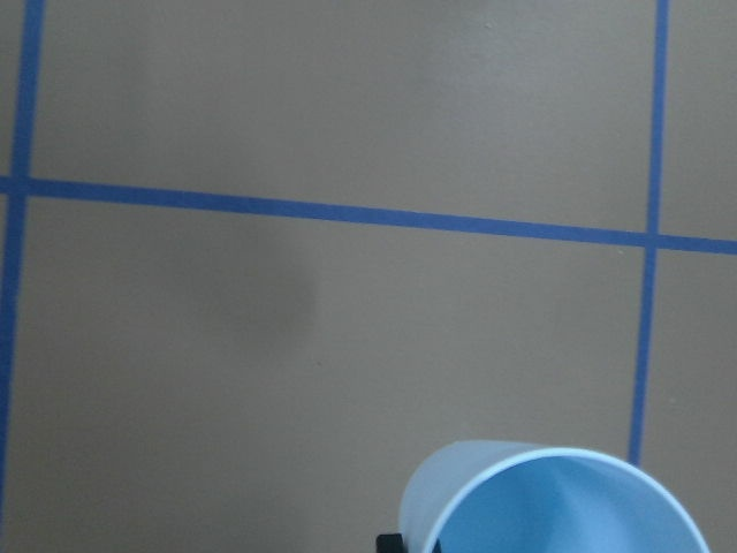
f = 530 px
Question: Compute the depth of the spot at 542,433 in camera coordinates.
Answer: Depth: 37 cm.

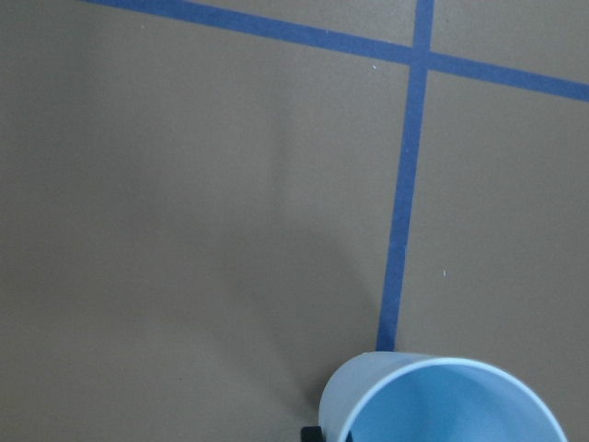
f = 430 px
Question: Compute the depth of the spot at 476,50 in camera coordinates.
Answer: Depth: 23 cm.

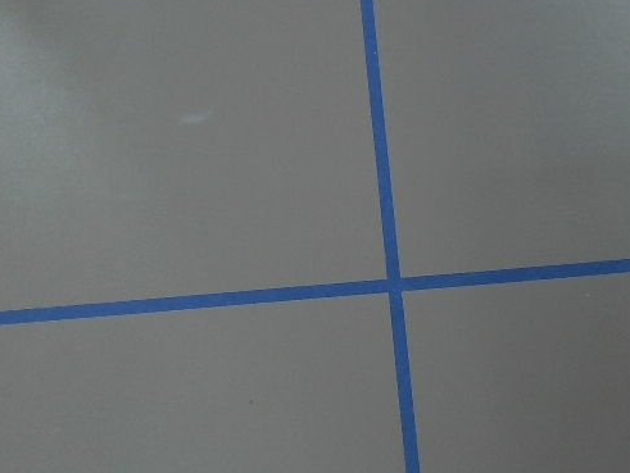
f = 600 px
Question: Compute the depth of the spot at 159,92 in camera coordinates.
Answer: Depth: 47 cm.

